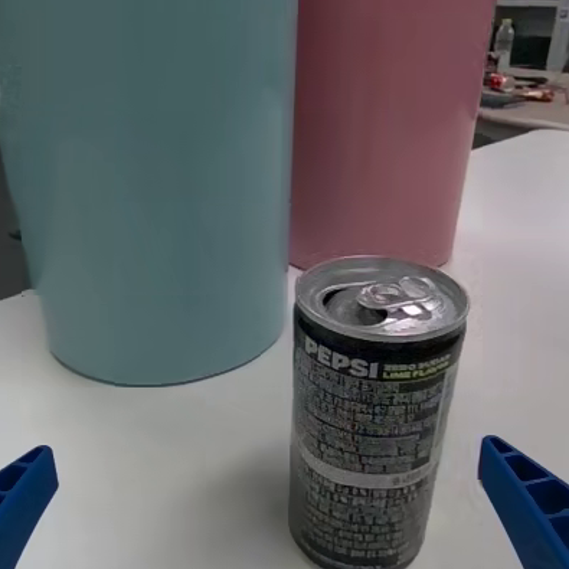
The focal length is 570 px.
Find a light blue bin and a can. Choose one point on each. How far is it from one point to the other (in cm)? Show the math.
Light blue bin: pixel (131, 108), depth ≈ 22.9 cm
Can: pixel (378, 414), depth ≈ 16.2 cm
Offset across the image ≈ 14.0 cm
Depth offset = 22.9 − 16.2 = 6.7 cm
Distance = √(offset across the image² + depth offset²) = √(14.0² + 6.7²) = 15.5 cm
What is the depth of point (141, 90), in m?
0.226
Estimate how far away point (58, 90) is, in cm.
22.6
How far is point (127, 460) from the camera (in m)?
0.252
